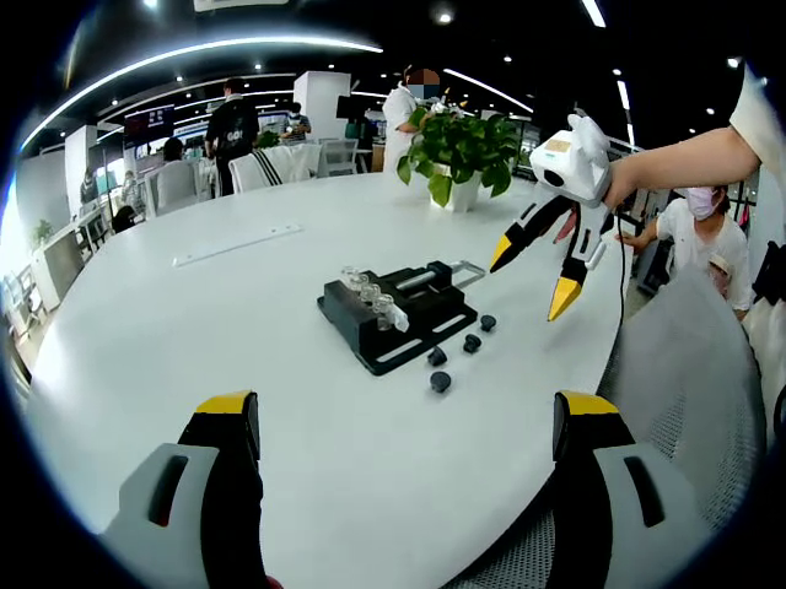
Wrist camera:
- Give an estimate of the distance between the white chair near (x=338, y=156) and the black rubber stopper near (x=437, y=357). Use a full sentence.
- The 3D distance between the white chair near (x=338, y=156) and the black rubber stopper near (x=437, y=357) comes to 296.0 cm.
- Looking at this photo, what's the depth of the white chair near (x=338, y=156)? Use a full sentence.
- Seen from the camera, the white chair near (x=338, y=156) lies at a depth of 266.0 cm.
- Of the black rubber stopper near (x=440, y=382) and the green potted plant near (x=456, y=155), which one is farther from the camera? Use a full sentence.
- Between the green potted plant near (x=456, y=155) and the black rubber stopper near (x=440, y=382), the greater distance from the camera belongs to the green potted plant.
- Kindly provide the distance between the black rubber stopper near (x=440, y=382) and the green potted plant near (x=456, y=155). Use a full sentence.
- The 3D distance between the black rubber stopper near (x=440, y=382) and the green potted plant near (x=456, y=155) comes to 58.2 cm.
